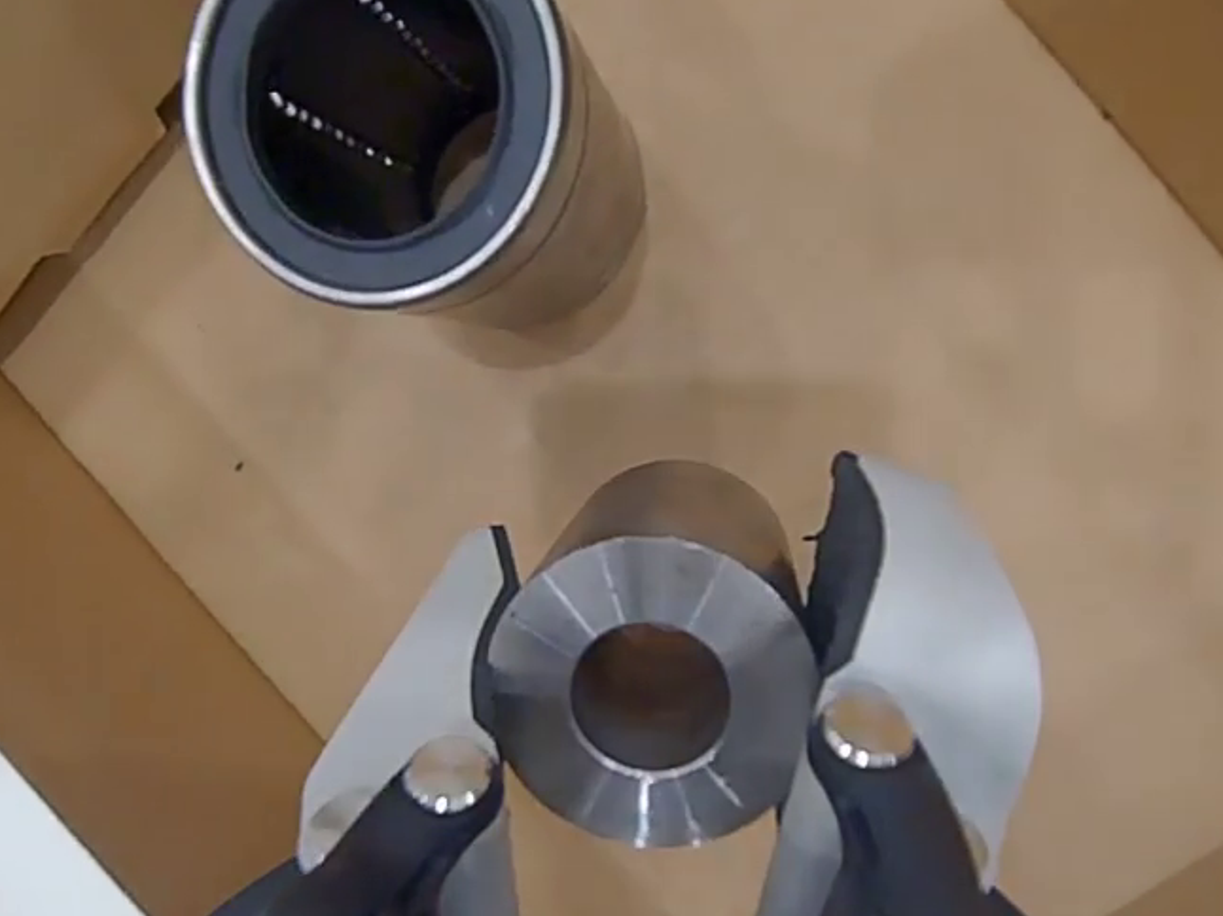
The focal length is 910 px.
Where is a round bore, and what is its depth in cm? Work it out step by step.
Position in the image: (646, 704)
Endpoints: (574, 677), (728, 718)
Size in pixels = √((728 - 574)² + (718 - 677)²) = 159 px
True size ≈ 1.8 cm
Distance = focal length × true size / size in pixels = 910 × 1.8 / 159 = 10.3 cm
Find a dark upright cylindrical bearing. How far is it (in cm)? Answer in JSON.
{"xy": [379, 97], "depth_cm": 13.2}
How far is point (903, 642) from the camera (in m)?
0.093
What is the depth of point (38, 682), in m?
0.159
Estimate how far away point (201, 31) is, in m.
0.113
